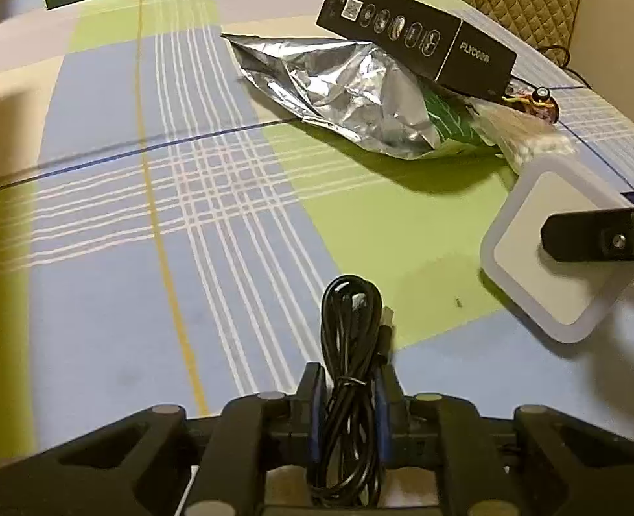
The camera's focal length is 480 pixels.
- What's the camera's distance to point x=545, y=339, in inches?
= 7.9
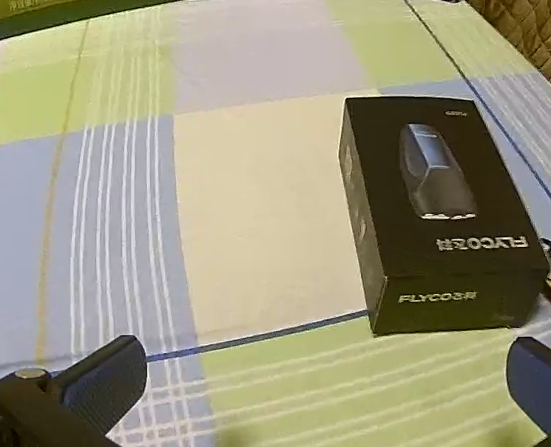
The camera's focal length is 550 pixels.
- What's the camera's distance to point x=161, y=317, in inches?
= 10.2
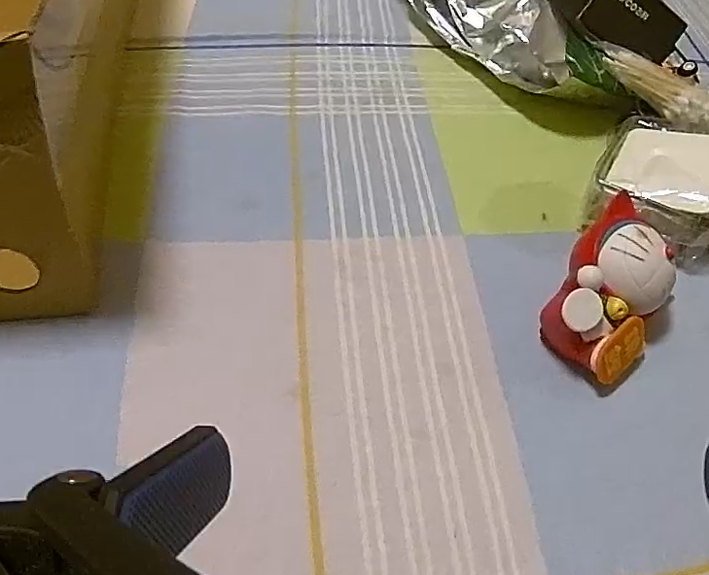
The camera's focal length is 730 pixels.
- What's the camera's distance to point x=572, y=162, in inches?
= 15.0
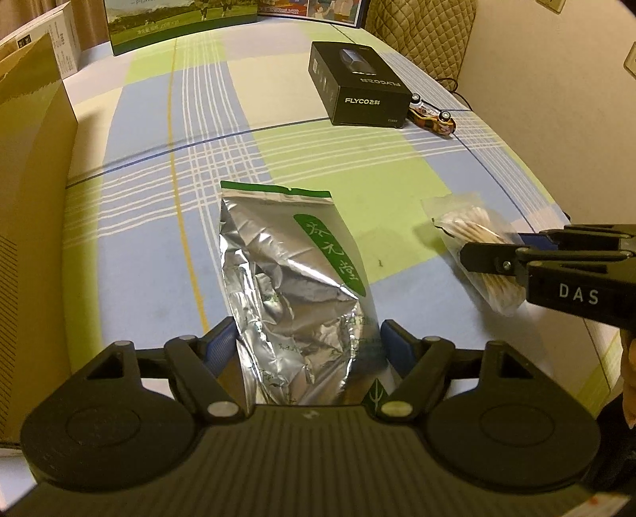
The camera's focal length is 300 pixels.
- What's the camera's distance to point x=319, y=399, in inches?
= 4.5
